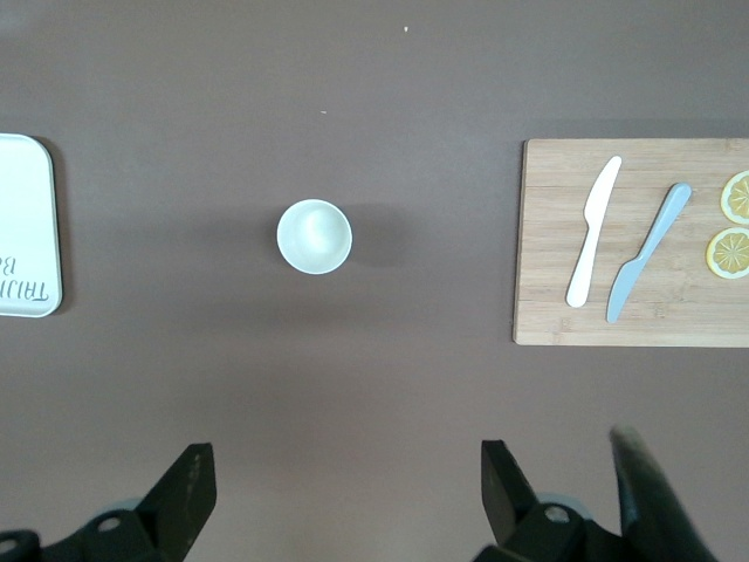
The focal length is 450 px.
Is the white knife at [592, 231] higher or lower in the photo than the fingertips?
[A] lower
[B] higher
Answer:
[B] higher
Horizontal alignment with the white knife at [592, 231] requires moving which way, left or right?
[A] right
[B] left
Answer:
[A] right
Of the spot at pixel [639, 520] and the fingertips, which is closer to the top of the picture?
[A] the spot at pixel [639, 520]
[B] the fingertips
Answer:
[B] the fingertips
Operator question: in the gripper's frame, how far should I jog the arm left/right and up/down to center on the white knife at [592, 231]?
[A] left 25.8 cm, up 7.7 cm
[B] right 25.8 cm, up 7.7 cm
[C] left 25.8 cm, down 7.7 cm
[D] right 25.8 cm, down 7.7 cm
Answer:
[B] right 25.8 cm, up 7.7 cm
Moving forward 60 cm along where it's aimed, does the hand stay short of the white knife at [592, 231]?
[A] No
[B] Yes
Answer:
[A] No
